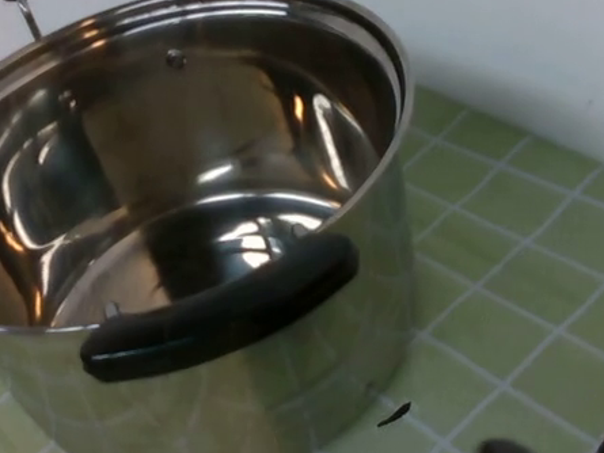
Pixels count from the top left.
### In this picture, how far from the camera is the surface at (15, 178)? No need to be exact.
44 centimeters.

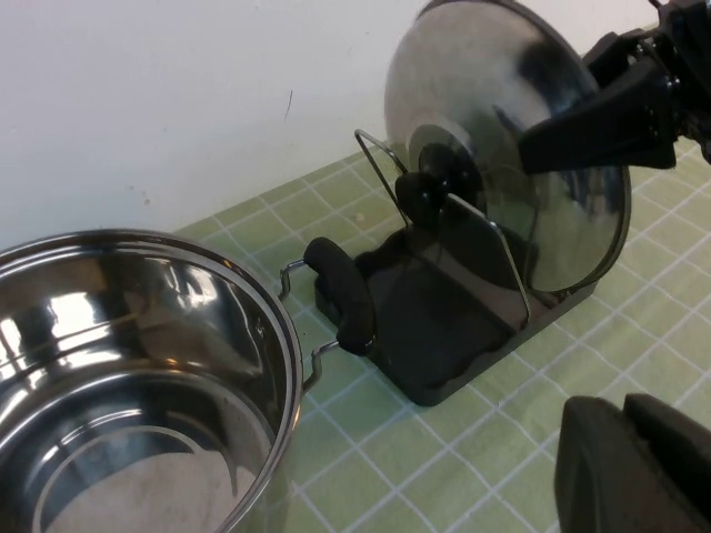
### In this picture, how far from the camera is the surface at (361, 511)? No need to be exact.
44 centimeters.

